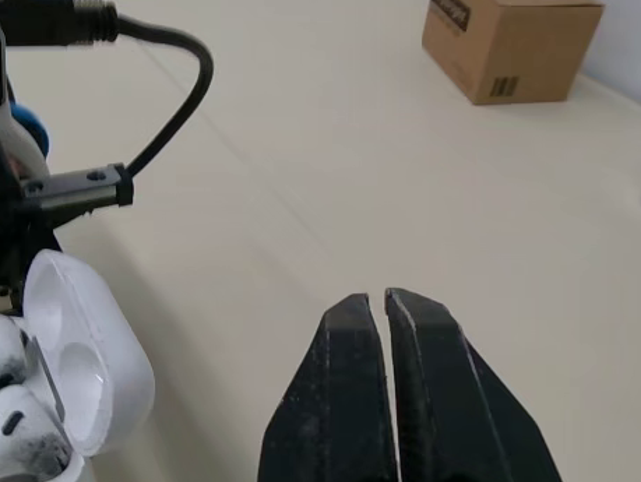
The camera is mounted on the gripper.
Could you tell me how far apart point [455, 102] and point [235, 418] really are? Reply in plain English.
Answer: approx 14.9 inches
So how far is point [56, 351] from point [577, 11]? Reply in plain English.
Answer: Roughly 20.1 inches.
How far away does point [235, 418] sit from the point where this was shot? Reply in plain English.
Answer: About 10.5 inches.
Give me the range from the camera to point [577, 11]. Reply in plain English.
Answer: Close to 18.7 inches.
What is the direct line distance between point [461, 412] and point [236, 419]? Reply in plain English.
Answer: My estimate is 8.7 inches.
Of point [236, 302] and point [461, 412], which is a longer way from the camera? Reply in plain English.
Answer: Point [236, 302] is farther.
whether point [56, 351] is farther from the viewer than point [455, 102]
(yes/no)
Answer: no
